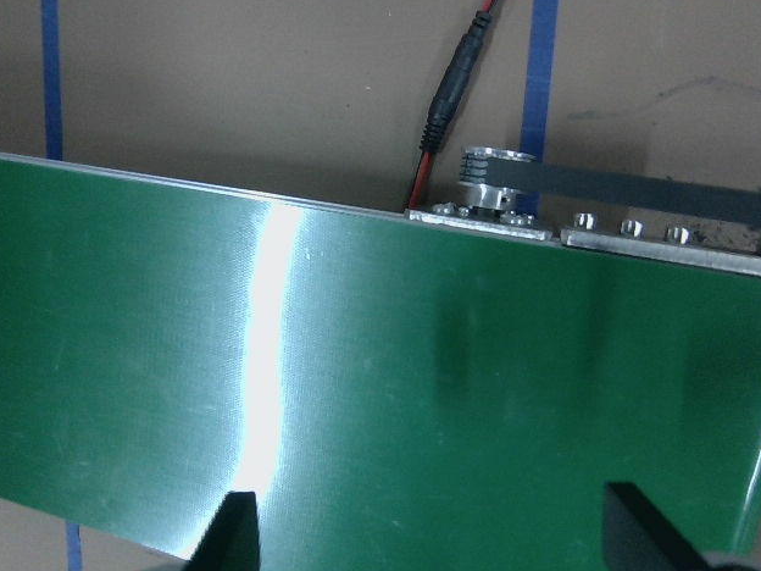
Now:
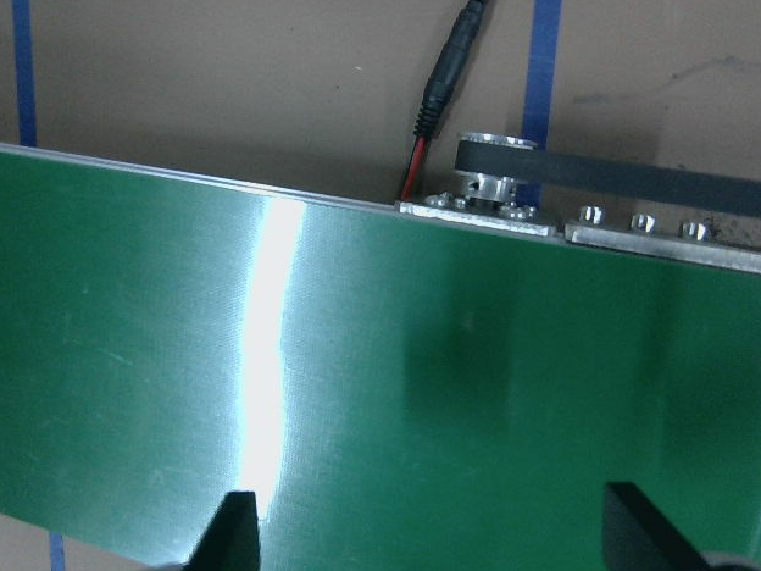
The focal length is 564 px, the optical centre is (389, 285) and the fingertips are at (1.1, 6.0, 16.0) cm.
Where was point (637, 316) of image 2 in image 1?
[628, 312]
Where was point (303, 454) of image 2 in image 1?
[303, 450]
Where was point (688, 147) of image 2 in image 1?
[674, 159]
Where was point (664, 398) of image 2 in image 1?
[659, 387]
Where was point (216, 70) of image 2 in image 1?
[233, 89]
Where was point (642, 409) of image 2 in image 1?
[639, 397]
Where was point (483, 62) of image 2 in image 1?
[484, 82]
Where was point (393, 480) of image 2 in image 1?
[394, 474]
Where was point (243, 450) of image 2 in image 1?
[244, 444]
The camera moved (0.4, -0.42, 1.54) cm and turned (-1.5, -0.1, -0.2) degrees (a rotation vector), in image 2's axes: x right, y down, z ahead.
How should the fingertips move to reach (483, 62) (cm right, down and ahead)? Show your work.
In image 1: (484, 82)
Lens distortion: small
Without the rotation = (484, 82) rotated by (1.5, 0.1, 0.2) degrees = (487, 65)
Disparity in x = 487 − 483 = 4 px, too small to triangulate
Estimated depth ≈ 22.2 cm
Right of the camera = (x − centre x) × depth ÷ focal length = (483 − 389) × 22.2 ÷ 564 = 3.7 cm
Down from the camera = (y − centre y) × depth ÷ focal length = (62 − 285) × 22.2 ÷ 564 = -8.8 cm
Offset = (right, down, depth) − fingertips = (3.7, -8.8, 22.2) − (1.1, 6.0, 16.0) = (2.6, -14.8, 6.2) cm
If I closed now, would that point be between the fingertips? no
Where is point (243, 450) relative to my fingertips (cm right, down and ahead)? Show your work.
In image 1: (244, 444)
Lens distortion: small
Without the rotation = (244, 444) rotated by (1.5, 0.1, 0.2) degrees = (246, 428)
Disparity in y = 428 − 450 = -22 px
Pixels from centre = 428 − 285 = 143 px
Depth = (focal length × move down − pixels from centre × move ahead) ÷ disparity = (564 × (-0.42) − 143 × 1.54) ÷ (-22) = (-236.88 − 220.22) ÷ (-22) = -457.1 ÷ (-22) = 20.8 cm
Right of the camera = (x − centre x) × depth ÷ focal length = (243 − 389) × 20.8 ÷ 564 = -5.4 cm
Down from the camera = (y − centre y) × depth ÷ focal length = (450 − 285) × 20.8 ÷ 564 = 6.1 cm
Offset = (right, down, depth) − fingertips = (-5.4, 6.1, 20.8) − (1.1, 6.0, 16.0) = (-6.5, 0.1, 4.8) cm
If I closed now, would that point be between the fingertips? no
